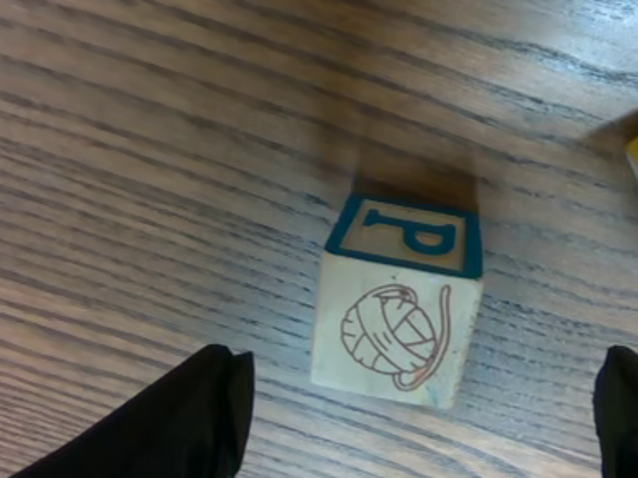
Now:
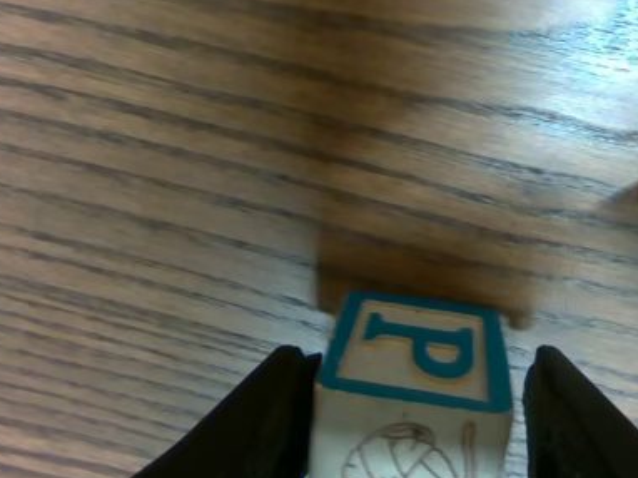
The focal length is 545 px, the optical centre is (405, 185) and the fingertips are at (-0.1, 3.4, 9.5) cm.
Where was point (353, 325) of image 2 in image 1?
[354, 215]
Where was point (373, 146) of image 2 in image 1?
[398, 67]
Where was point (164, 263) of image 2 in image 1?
[207, 158]
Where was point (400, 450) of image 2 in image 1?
[389, 308]
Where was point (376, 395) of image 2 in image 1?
[371, 261]
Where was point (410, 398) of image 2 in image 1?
[398, 265]
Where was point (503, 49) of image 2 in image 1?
out of view
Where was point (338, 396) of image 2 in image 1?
[340, 261]
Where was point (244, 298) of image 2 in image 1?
[274, 194]
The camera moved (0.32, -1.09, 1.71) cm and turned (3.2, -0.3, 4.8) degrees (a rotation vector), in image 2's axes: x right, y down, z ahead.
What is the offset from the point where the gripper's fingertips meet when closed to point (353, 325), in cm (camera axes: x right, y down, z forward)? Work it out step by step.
In image 1: (354, 215)
Lens distortion: small
Without the rotation = (354, 215) rotated by (-3.2, 0.3, -4.8) degrees = (361, 250)
Disparity in y = 250 − 325 = -75 px
Pixels from centre = 250 − 185 = 65 px
Depth = (focal length × move down − pixels from centre × move ahead) ÷ disparity = (545 × (-1.09) − 65 × 1.71) ÷ (-75) = (-594.05 − 111.15) ÷ (-75) = -705.2 ÷ (-75) = 9.4 cm
Right of the camera = (x − centre x) × depth ÷ focal length = (353 − 405) × 9.4 ÷ 545 = -0.9 cm
Down from the camera = (y − centre y) × depth ÷ focal length = (325 − 185) × 9.4 ÷ 545 = 2.4 cm
Offset = (right, down, depth) − fingertips = (-0.9, 2.4, 9.4) − (-0.1, 3.4, 9.5) = (-0.8, -1.0, -0.1) cm
Between the fingers? yes
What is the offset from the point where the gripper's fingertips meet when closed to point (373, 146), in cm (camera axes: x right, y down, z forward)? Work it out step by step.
In image 1: (398, 67)
Lens distortion: small
Without the rotation = (398, 67) rotated by (-3.2, 0.3, -4.8) degrees = (392, 99)
Disparity in y = 99 − 146 = -47 px
Pixels from centre = 99 − 185 = -86 px
Depth = (focal length × move down − pixels from centre × move ahead) ÷ disparity = (545 × (-1.09) − (-86) × 1.71) ÷ (-47) = (-594.05 − (-147.06)) ÷ (-47) = -446.99 ÷ (-47) = 9.5 cm
Right of the camera = (x − centre x) × depth ÷ focal length = (373 − 405) × 9.5 ÷ 545 = -0.6 cm
Down from the camera = (y − centre y) × depth ÷ focal length = (146 − 185) × 9.5 ÷ 545 = -0.7 cm
Offset = (right, down, depth) − fingertips = (-0.6, -0.7, 9.5) − (-0.1, 3.4, 9.5) = (-0.5, -4.1, 0.0) cm
Between the fingers? no
